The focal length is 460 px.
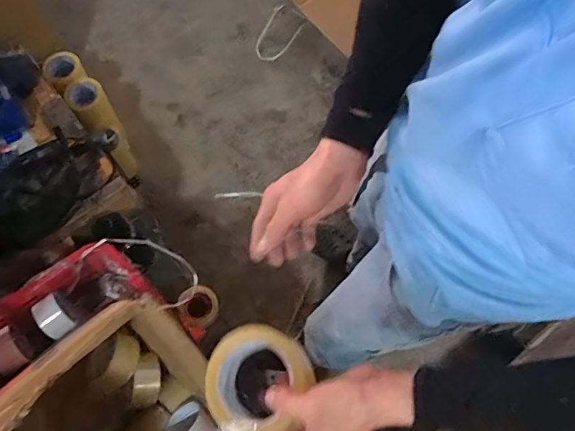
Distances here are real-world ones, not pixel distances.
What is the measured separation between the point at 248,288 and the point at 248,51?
0.830 metres

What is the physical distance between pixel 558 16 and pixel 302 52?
4.774 feet

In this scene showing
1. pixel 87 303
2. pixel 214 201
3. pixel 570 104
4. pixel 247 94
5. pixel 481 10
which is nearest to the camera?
pixel 570 104

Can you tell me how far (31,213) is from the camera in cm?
93.5

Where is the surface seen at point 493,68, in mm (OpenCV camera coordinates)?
(122, -88, 284)

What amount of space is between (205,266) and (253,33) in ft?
2.786

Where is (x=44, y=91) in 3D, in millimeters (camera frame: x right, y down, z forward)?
(-572, -291, 1049)

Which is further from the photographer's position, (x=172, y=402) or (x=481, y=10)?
(x=172, y=402)

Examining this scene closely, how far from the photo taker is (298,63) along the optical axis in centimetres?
159.2

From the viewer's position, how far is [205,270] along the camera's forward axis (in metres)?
1.370

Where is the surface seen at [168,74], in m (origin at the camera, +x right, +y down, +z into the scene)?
(-0.408, -0.482, 1.556)

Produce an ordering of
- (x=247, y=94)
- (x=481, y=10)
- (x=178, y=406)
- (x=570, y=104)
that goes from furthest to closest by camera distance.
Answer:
(x=247, y=94) > (x=178, y=406) > (x=481, y=10) > (x=570, y=104)

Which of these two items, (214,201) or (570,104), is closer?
(570,104)

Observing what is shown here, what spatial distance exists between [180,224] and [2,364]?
65.1 centimetres

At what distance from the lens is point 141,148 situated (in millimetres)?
1452

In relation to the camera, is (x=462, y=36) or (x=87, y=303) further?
(x=87, y=303)

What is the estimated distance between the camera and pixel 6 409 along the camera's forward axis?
0.573 metres

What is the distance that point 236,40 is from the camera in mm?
1608

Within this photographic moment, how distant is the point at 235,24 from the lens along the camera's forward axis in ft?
5.285

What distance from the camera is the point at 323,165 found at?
0.462m

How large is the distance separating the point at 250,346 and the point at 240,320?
2.815 ft

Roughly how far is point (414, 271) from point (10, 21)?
1.470 meters

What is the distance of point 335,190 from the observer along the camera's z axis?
47.0cm
